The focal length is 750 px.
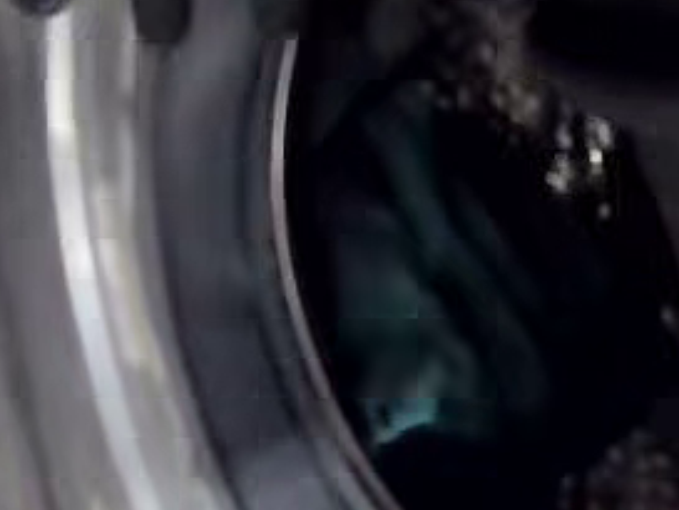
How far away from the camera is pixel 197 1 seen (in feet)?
0.802

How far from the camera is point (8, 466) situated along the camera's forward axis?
0.557 meters

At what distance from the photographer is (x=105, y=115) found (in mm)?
270

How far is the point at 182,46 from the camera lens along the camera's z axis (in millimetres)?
272

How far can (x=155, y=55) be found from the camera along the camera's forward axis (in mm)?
275
